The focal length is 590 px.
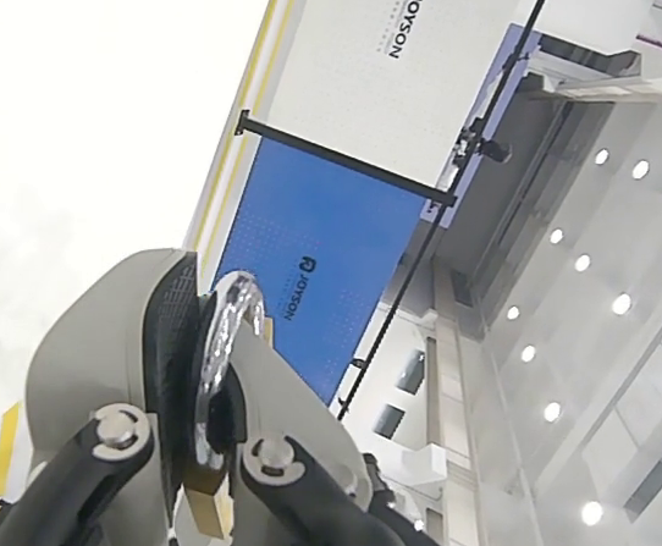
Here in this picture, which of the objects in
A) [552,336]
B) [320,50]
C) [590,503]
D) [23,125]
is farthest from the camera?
[552,336]

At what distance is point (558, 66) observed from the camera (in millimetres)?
11348

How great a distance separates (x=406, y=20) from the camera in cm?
278.7

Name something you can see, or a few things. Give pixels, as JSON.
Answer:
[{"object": "lock", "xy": [218, 374]}]

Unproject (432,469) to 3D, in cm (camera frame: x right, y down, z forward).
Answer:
(161.3, 313.1, 957.2)

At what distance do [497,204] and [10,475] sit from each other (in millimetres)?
11005

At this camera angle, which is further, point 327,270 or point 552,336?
point 552,336

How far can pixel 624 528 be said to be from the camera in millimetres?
8514

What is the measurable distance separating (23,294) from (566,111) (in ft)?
41.55

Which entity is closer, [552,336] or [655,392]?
[655,392]

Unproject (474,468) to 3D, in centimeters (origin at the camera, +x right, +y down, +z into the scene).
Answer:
(232.7, 320.0, 994.4)

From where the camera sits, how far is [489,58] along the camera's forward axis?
2.77m

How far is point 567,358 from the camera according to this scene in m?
10.30

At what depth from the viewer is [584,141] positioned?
11.82 m

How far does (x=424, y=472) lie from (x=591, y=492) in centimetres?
233.6

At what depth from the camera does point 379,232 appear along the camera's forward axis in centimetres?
311.7

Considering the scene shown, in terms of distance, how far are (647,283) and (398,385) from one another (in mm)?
4060

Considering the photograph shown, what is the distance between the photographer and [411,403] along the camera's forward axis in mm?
10052
